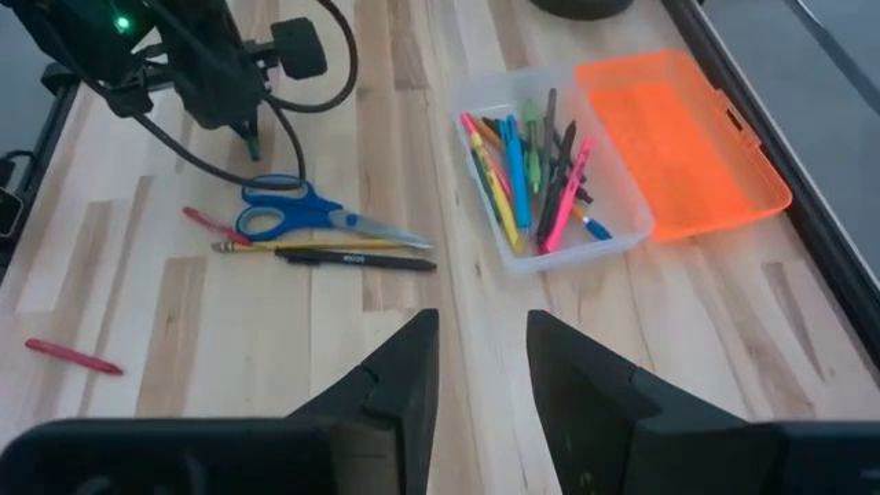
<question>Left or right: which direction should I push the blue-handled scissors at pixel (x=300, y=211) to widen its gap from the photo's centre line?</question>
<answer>Left.</answer>
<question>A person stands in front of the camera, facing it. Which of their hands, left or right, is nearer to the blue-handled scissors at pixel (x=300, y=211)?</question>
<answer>Right.</answer>
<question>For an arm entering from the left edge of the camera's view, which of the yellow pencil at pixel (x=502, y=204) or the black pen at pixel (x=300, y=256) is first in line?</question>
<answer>The black pen.</answer>
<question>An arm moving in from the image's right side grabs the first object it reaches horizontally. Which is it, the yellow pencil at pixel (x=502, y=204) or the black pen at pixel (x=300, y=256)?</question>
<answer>The yellow pencil.</answer>
